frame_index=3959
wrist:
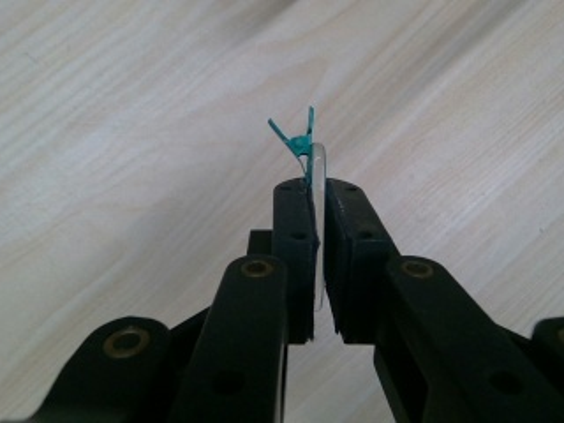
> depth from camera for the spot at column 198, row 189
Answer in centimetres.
17.5
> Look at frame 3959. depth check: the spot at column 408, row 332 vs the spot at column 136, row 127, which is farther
spot at column 136, row 127
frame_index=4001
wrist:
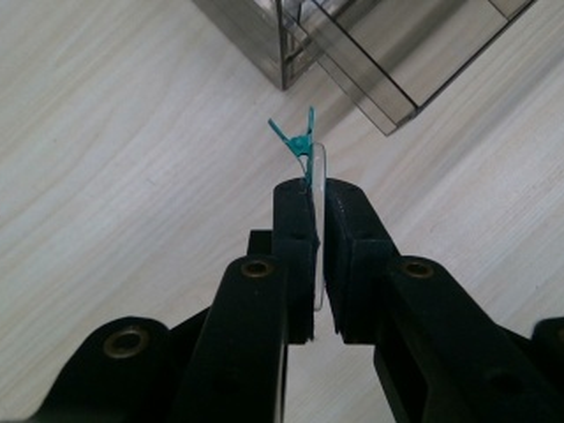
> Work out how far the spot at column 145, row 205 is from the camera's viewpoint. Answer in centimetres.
24.3
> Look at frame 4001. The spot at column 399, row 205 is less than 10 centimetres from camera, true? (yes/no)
No.
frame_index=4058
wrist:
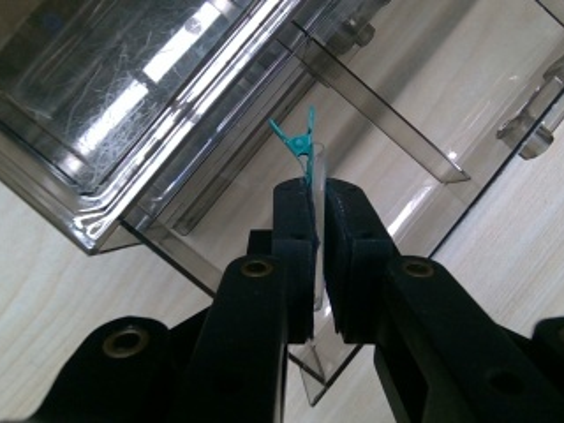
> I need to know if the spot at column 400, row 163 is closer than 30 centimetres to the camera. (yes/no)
Yes.
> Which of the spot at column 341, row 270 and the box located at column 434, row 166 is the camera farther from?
box located at column 434, row 166
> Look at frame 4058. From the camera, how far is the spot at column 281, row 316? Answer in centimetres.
6.4
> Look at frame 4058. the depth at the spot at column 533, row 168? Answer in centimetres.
20.4
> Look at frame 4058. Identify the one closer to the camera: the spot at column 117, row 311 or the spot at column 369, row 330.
spot at column 369, row 330
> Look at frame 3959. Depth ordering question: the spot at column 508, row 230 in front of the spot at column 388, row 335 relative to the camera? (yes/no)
No.
